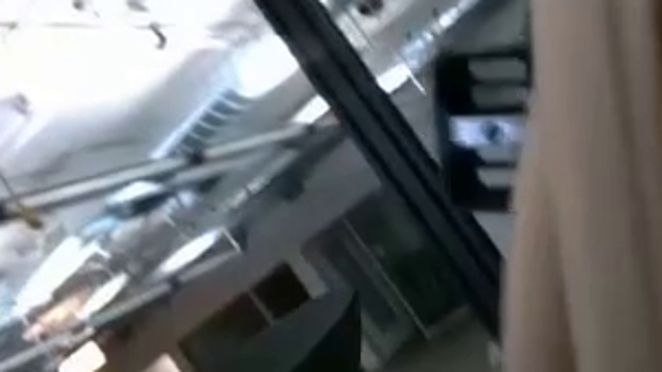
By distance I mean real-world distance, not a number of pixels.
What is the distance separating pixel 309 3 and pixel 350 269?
14.118 feet

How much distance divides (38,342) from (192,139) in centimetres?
174.2

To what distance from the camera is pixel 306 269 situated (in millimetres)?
4899

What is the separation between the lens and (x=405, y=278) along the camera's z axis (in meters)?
4.708

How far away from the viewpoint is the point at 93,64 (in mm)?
3704

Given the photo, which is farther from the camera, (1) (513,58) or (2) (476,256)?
(2) (476,256)

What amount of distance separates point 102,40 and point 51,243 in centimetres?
183.7

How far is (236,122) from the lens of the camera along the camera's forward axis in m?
4.712

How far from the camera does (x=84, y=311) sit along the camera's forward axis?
16.629ft

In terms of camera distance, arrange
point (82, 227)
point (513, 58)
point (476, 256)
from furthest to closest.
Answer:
point (82, 227), point (476, 256), point (513, 58)

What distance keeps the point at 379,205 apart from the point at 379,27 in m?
1.167

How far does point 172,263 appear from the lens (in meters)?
5.070

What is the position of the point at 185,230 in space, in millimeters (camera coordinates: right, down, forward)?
(-951, 299, 5036)

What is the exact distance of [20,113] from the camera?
12.072ft

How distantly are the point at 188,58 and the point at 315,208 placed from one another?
1.326 m

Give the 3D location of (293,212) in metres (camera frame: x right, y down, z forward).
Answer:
(-0.232, 0.181, 4.970)

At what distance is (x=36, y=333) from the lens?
506.8cm

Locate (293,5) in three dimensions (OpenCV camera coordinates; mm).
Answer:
(-26, -139, 561)

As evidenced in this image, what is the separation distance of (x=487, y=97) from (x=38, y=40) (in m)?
3.400

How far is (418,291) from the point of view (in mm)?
4685

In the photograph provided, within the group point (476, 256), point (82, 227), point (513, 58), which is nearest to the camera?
point (513, 58)

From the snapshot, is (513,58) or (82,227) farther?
(82,227)

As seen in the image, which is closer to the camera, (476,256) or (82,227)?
(476,256)
